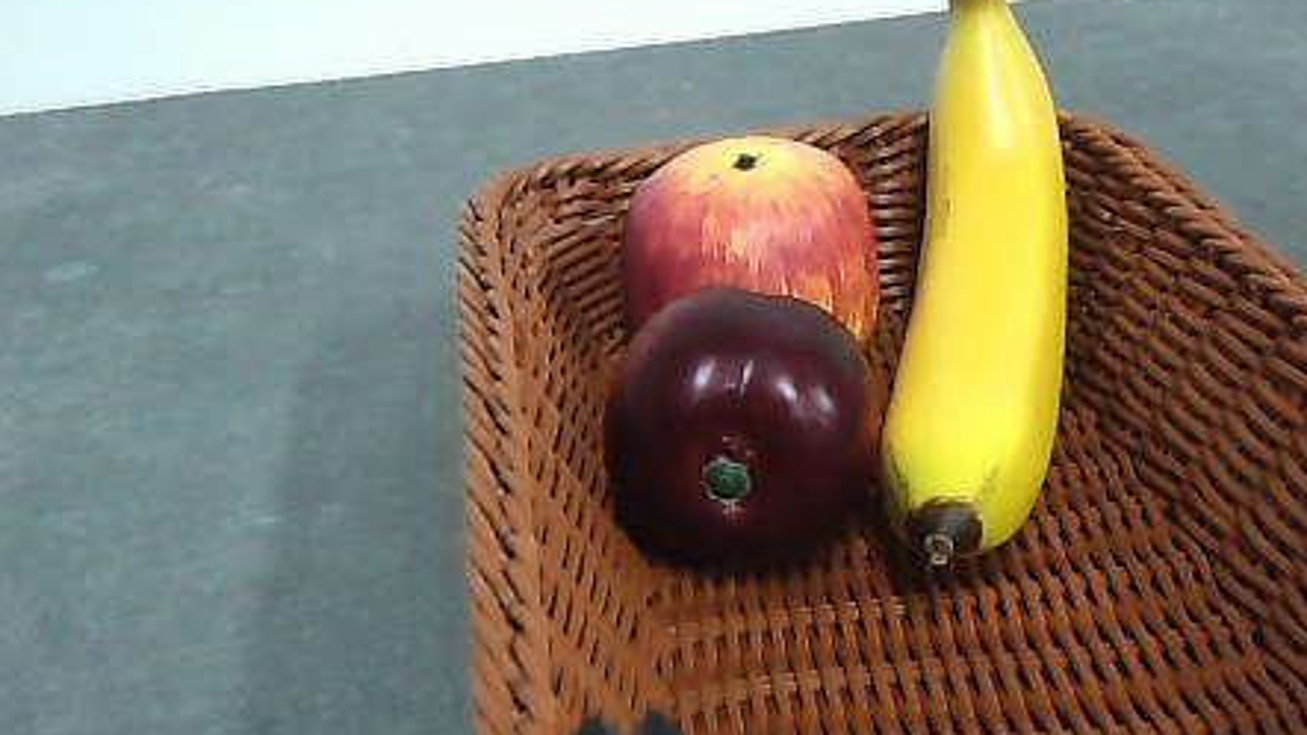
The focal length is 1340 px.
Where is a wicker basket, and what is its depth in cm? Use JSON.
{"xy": [1211, 733], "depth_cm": 26.5}
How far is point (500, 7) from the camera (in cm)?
67.5
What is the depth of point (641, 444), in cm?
29.6
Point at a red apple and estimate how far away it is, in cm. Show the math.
Location: (744, 211)
Opposite edges: (627, 229), (874, 241)
Apparent size = √((874 - 627)² + (241 - 229)²) = 247 px
Real size ≈ 6.5 cm
Depth = focal length × real size / apparent size = 1340 × 6.5 / 247 = 35.3 cm
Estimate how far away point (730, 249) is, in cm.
33.3
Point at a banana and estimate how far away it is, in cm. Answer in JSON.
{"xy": [969, 429], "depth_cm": 29.2}
